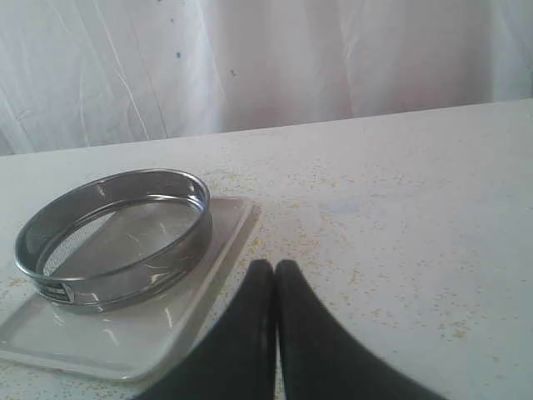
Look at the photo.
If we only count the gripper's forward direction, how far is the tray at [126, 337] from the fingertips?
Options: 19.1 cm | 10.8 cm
19.1 cm
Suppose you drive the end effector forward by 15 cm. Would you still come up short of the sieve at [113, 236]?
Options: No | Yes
Yes
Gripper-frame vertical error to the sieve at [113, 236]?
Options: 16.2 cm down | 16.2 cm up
16.2 cm down
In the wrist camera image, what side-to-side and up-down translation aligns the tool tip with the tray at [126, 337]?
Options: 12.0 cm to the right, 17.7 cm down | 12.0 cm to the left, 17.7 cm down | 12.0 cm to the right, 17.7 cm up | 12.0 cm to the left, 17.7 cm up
12.0 cm to the left, 17.7 cm down
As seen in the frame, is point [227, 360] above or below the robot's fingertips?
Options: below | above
below
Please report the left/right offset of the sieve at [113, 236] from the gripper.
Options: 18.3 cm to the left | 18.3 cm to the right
18.3 cm to the left
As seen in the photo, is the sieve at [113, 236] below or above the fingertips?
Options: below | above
above
